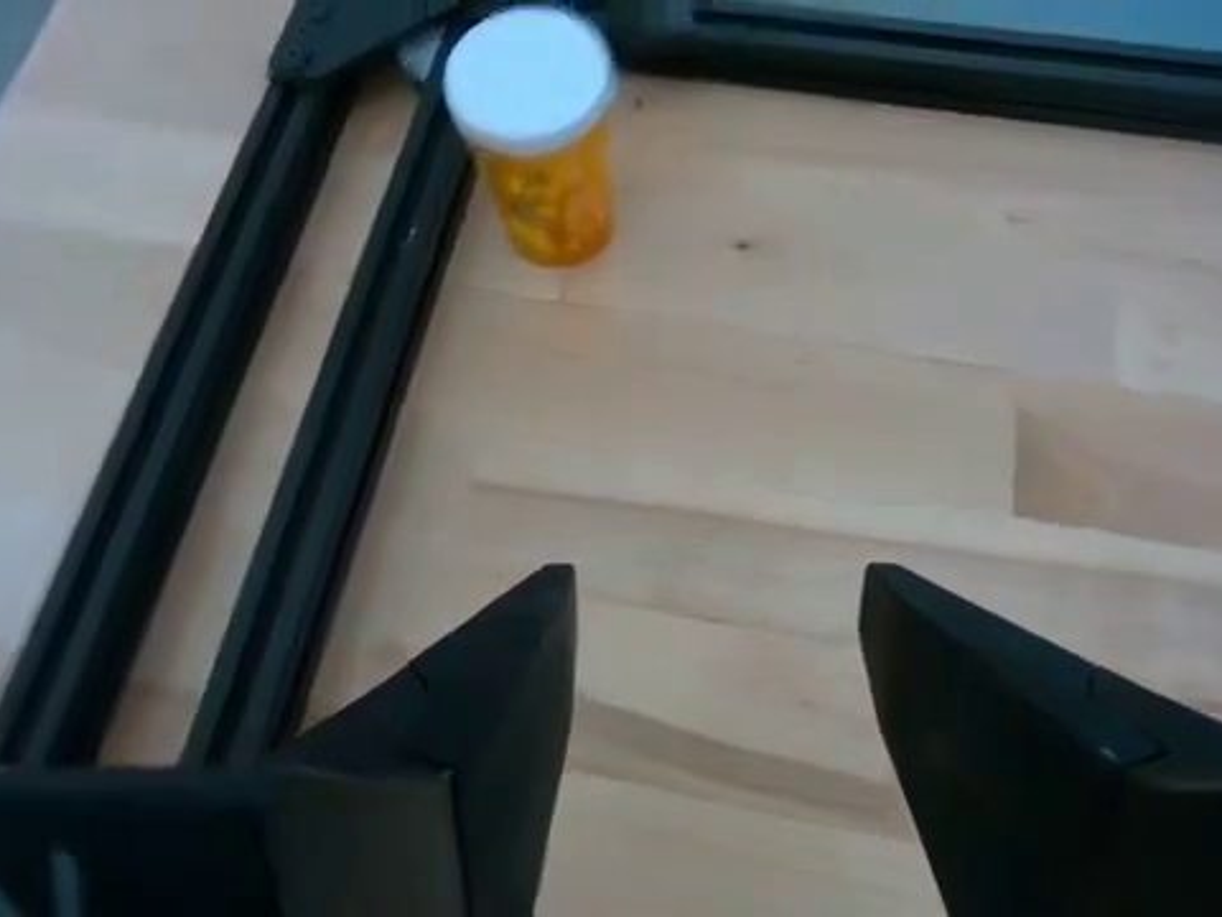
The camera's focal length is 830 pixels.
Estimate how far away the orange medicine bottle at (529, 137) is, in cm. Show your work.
Physical size ≈ 4.0 cm
Endpoints: (464, 137), (607, 137)
Apparent size = 607 - 464 = 143 px
Distance = focal length * physical size / apparent size = 830 * 4.0 / 143 = 23.2 cm
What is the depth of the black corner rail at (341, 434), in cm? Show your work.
Physical size ≈ 2.6 cm
Endpoints: (302, 420), (386, 450)
Apparent size = sqrt((386 - 302)^2 + (450 - 420)^2) = 89 px
Distance = focal length * physical size / apparent size = 830 * 2.6 / 89 = 24.2 cm
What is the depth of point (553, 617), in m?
0.088
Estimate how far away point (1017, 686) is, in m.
0.071
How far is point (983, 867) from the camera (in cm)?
7.5
